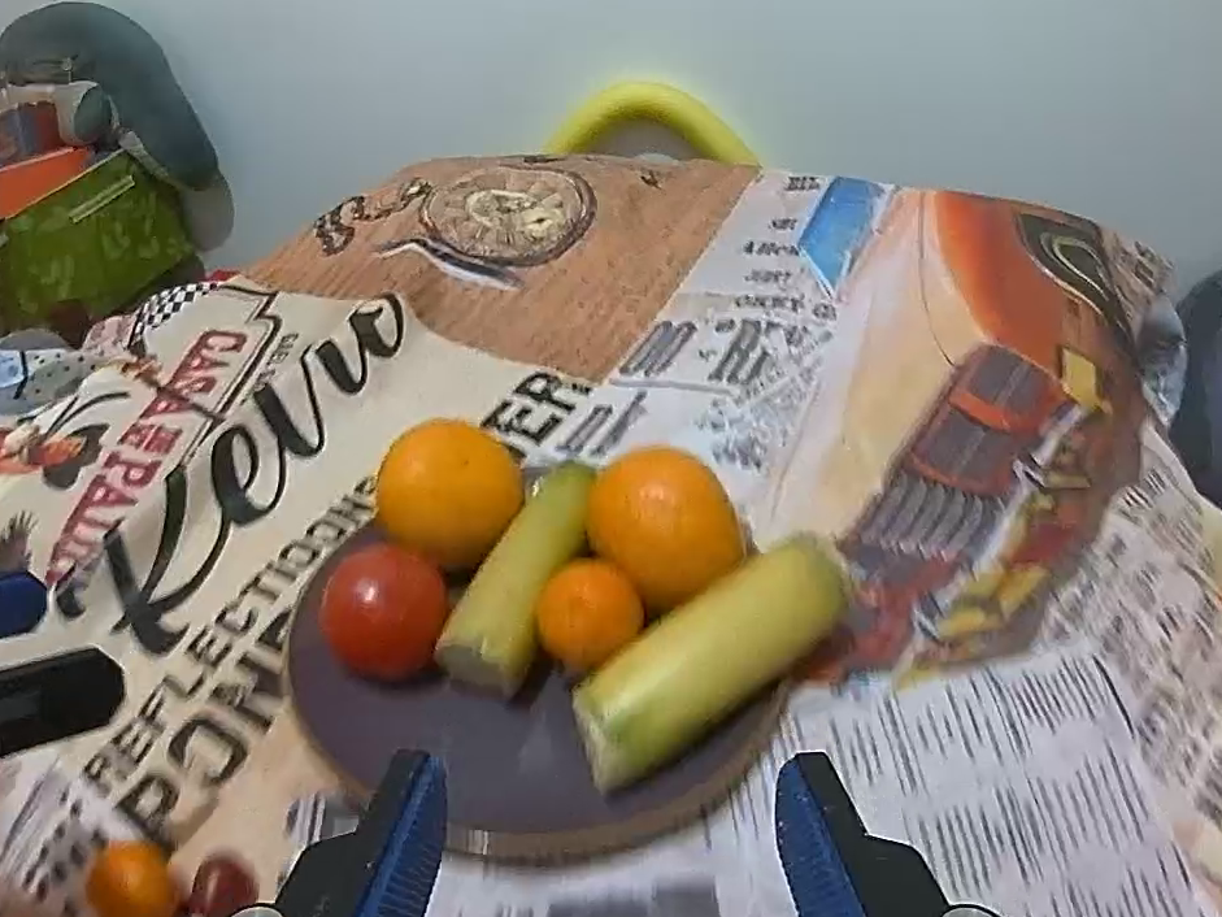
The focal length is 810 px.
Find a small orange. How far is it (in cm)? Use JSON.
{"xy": [590, 613], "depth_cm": 27.3}
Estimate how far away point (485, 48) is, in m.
1.134
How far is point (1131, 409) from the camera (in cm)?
38.9
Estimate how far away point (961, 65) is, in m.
0.974
